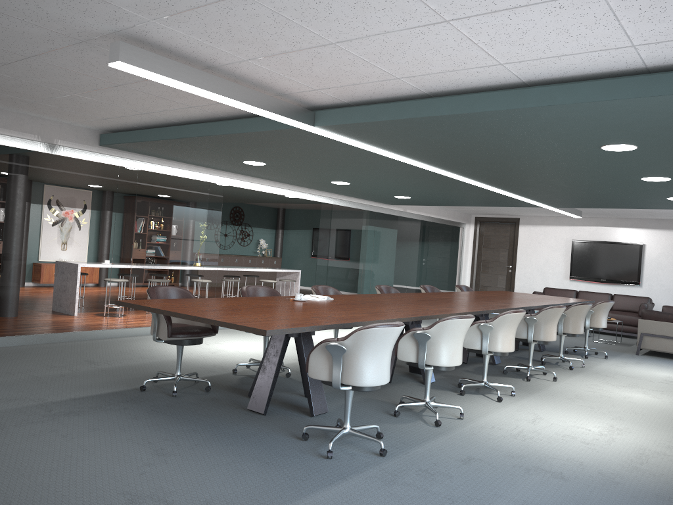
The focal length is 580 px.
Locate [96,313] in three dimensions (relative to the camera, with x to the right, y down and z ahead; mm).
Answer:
(-2569, 650, 6233)

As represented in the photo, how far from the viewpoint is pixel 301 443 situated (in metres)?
3.41

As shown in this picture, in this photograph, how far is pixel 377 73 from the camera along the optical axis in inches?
134

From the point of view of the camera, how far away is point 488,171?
5792mm

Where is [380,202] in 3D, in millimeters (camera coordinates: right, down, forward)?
(779, -872, 10238)

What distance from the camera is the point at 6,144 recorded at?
5395 mm

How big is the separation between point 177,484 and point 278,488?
0.47m

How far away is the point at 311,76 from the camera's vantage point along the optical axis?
3574 mm

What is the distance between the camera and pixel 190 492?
2.64 meters

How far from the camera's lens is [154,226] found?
6747mm

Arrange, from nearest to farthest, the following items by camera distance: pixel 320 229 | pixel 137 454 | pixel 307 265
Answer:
1. pixel 137 454
2. pixel 320 229
3. pixel 307 265

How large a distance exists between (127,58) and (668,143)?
3.46 metres

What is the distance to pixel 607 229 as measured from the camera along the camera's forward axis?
11603 millimetres

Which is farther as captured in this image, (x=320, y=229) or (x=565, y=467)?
(x=320, y=229)

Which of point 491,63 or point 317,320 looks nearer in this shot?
point 491,63

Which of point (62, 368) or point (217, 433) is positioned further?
point (62, 368)

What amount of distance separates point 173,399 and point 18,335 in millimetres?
2412

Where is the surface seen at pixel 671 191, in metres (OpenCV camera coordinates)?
(3.56, -0.65, 6.20)

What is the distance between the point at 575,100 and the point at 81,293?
200 inches

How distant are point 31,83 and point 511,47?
3.41 metres

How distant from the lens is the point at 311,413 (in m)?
3.95

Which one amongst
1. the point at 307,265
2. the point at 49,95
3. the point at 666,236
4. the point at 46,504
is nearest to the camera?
the point at 46,504

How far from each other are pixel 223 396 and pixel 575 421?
104 inches
